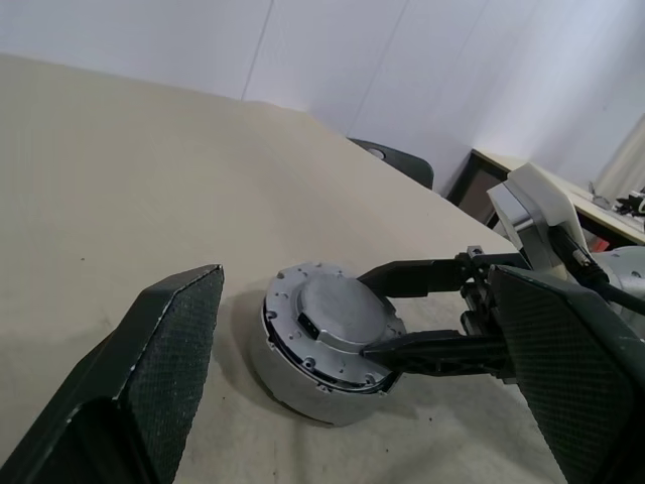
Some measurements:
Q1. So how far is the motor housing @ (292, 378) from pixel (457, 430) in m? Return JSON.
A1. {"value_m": 0.120}

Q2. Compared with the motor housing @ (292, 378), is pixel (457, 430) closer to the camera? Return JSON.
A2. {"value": false}

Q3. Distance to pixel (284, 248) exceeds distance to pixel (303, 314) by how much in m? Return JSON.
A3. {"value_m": 0.141}

